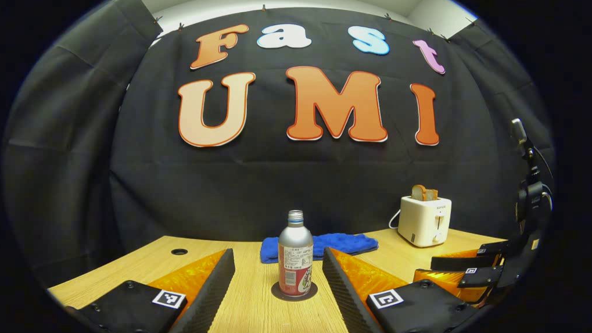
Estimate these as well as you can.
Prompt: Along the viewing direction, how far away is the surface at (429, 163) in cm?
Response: The range from the camera to the surface at (429, 163) is 60.6 cm.

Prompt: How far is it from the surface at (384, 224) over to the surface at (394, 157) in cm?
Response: distance from the surface at (384, 224) to the surface at (394, 157) is roughly 29.0 cm

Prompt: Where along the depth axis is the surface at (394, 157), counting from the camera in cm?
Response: The distance between the camera and the surface at (394, 157) comes out to 62.7 cm.

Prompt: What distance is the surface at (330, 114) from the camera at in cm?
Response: The camera sees the surface at (330, 114) at a depth of 59.0 cm.

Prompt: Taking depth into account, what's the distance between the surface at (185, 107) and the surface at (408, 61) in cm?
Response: The surface at (185, 107) and the surface at (408, 61) are 104.0 cm apart.

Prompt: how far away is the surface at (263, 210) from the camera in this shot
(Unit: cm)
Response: The picture puts the surface at (263, 210) at a depth of 58.3 cm.

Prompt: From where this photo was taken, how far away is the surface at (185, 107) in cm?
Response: From the viewpoint of this photo, the surface at (185, 107) is 57.6 cm away.

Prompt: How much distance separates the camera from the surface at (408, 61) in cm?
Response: The depth at the surface at (408, 61) is 65.4 cm.

